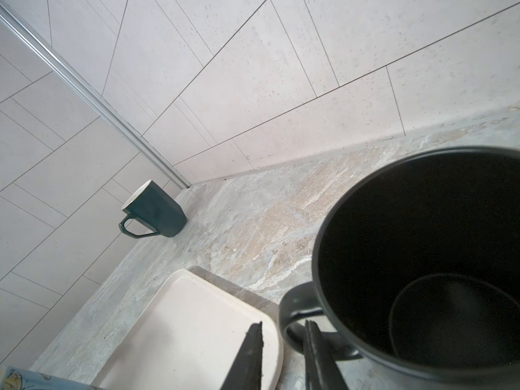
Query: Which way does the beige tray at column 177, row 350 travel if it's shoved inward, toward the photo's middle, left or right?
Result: Right.
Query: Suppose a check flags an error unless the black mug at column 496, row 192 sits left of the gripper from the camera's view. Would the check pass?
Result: No.
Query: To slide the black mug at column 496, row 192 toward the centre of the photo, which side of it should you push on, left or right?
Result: Right.
